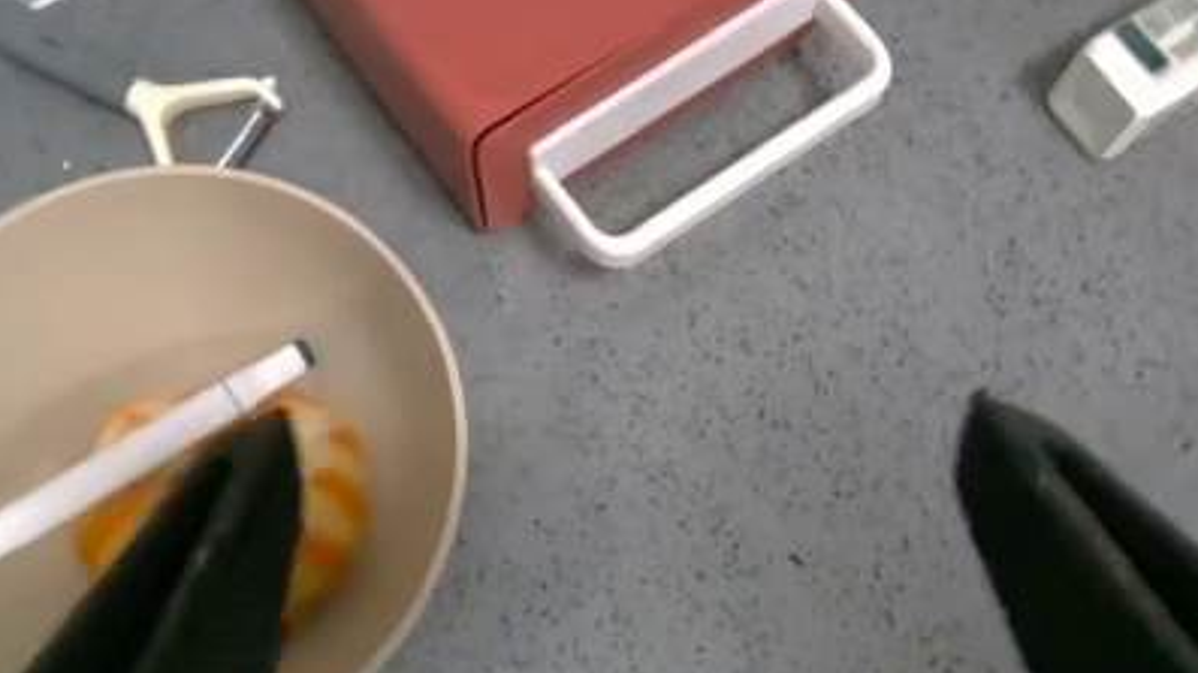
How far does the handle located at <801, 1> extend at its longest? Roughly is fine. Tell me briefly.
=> Roughly 15 cm at its longest.
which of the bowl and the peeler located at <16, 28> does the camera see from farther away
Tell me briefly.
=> The peeler, I'd say.
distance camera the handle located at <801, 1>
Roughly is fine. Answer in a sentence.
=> The depth is 39 cm.
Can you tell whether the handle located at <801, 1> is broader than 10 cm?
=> no
